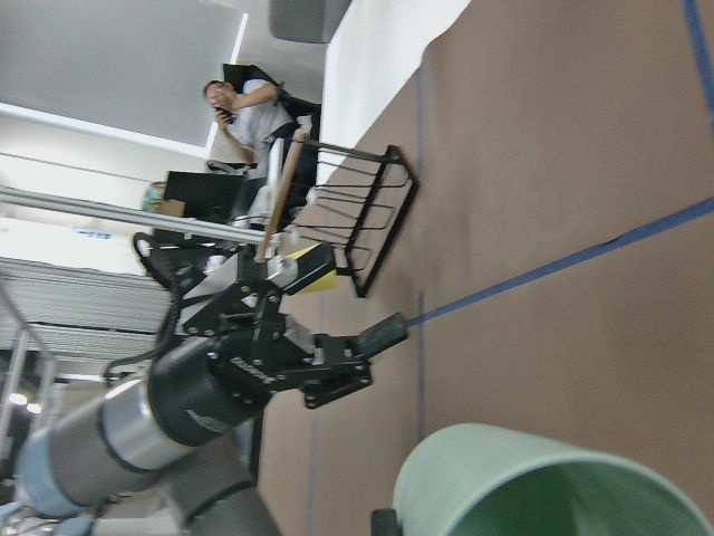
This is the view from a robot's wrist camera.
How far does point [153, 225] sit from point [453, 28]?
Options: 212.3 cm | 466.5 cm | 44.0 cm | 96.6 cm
96.6 cm

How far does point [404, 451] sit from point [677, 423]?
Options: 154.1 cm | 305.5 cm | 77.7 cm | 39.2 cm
39.2 cm

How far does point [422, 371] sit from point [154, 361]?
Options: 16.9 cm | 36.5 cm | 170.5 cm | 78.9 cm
36.5 cm

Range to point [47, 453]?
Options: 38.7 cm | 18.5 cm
38.7 cm

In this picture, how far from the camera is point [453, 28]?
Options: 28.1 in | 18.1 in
28.1 in

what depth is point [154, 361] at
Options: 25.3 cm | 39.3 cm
39.3 cm

